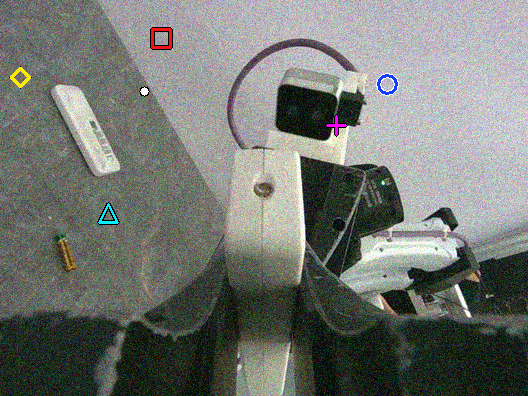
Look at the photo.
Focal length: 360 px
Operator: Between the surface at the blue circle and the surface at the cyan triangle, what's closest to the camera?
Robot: surface at the cyan triangle
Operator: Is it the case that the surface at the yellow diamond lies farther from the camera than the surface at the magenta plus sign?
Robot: Yes.
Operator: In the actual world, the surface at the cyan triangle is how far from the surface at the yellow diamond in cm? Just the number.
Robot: 19.7
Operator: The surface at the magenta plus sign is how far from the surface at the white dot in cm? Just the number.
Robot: 55.2
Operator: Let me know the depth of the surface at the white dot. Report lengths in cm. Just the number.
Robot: 70.1
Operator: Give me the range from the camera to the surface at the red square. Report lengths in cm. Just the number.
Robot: 72.0
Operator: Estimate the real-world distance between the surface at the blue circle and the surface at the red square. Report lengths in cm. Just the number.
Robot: 46.3
